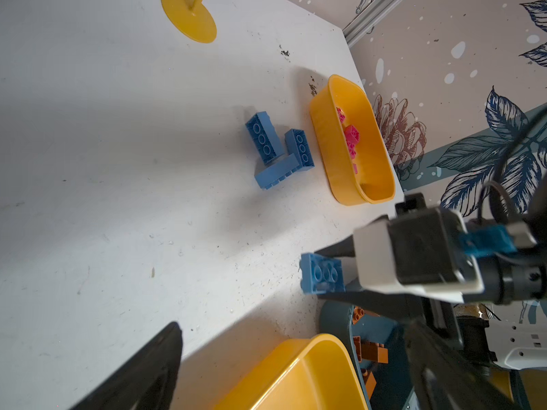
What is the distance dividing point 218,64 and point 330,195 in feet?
0.892

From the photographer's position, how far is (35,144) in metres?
0.203

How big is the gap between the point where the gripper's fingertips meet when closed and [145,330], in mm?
178

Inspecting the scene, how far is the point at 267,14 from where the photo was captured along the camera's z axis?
45.5 cm

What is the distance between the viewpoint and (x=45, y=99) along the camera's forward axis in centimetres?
21.4

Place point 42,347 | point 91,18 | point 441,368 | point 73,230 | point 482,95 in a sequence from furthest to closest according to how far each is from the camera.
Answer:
point 482,95 → point 91,18 → point 73,230 → point 42,347 → point 441,368

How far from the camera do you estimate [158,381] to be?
8.5cm

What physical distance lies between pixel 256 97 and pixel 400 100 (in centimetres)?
52.2

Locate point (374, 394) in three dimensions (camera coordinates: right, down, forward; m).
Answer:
(0.150, 0.262, 0.335)

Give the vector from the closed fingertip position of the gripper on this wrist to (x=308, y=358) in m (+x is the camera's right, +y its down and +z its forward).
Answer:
(0.039, 0.134, 0.201)

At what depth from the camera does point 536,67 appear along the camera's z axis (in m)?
0.445

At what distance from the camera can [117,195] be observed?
228 millimetres

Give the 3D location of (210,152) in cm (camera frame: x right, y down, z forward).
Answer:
(-7.8, -6.3, 29.8)

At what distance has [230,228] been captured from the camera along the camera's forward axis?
289mm

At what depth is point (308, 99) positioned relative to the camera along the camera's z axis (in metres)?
0.468

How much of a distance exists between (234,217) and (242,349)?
0.457 feet

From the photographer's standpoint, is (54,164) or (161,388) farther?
(54,164)

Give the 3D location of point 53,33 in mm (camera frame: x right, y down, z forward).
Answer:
(-202, -149, 230)

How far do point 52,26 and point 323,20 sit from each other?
60.9cm

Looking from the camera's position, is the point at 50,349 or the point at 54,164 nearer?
the point at 50,349

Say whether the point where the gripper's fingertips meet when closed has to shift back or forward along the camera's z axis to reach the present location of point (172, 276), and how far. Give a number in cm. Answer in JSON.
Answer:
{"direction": "forward", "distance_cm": 14.4}

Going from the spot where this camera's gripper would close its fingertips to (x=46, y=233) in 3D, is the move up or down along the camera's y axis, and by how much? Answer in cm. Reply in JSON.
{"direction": "up", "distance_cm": 2.9}

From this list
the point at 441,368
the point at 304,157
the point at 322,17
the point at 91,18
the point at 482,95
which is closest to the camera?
the point at 441,368

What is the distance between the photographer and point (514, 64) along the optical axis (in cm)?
46.8

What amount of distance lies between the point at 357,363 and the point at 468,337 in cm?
28.4

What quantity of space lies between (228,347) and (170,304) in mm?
77

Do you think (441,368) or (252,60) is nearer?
(441,368)
